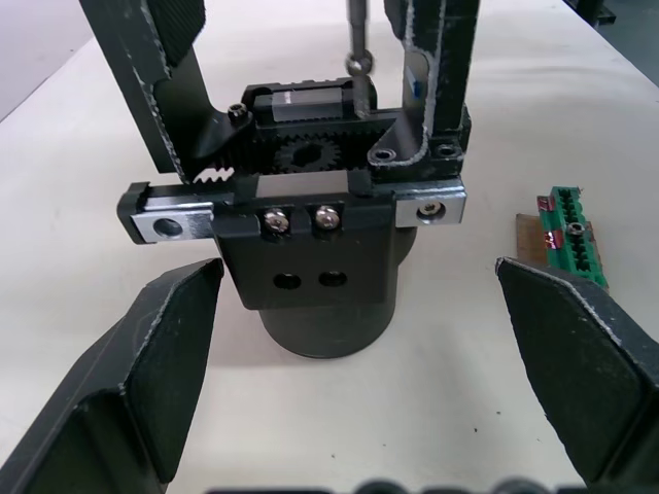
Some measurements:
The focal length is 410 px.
Tell me how far into the scene the surface at (435, 46) sits, measured from the camera.
6 cm.
What's the distance between the green block at (568, 232) and the surface at (277, 152)?
10 cm.
quick check: the green block at (568, 232) or the surface at (595, 391) closer to cam?
The surface at (595, 391).
Which has more distance from the camera: the surface at (277, 152) or the surface at (439, 159)?
The surface at (277, 152).
Work out how far the surface at (451, 449) is from the camera's viewpoint.
10 cm.
